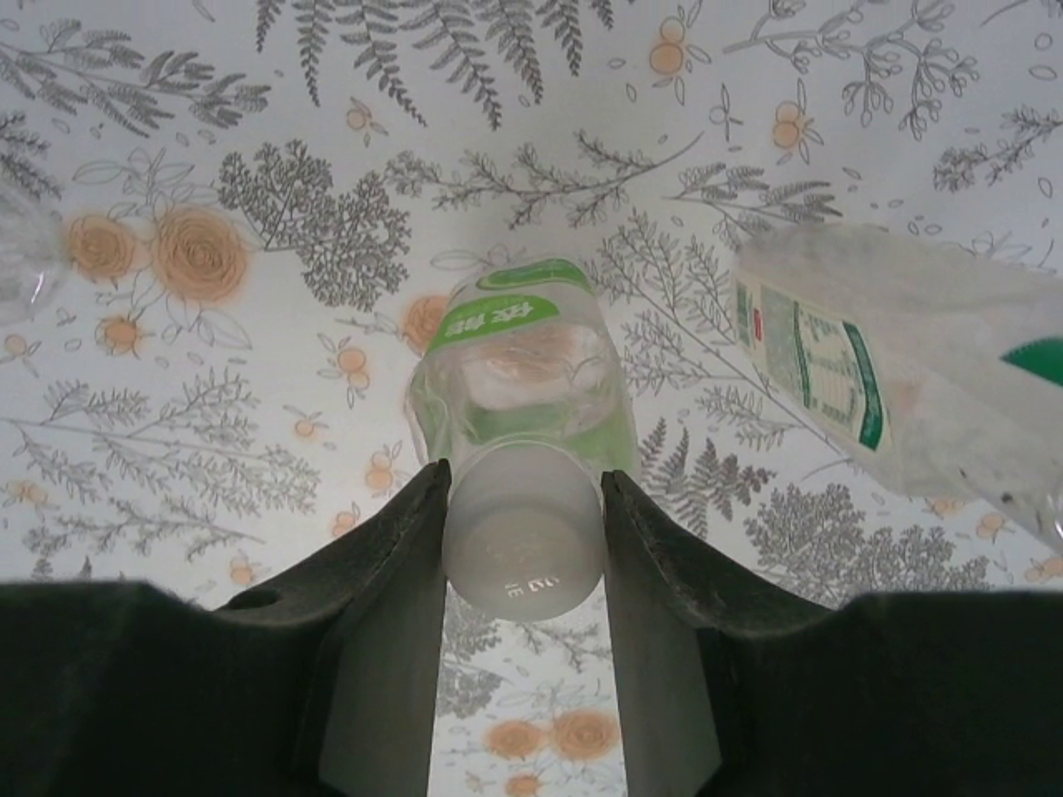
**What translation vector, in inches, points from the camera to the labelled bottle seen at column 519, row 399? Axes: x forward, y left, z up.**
(6.3, 0.2, 0.0)

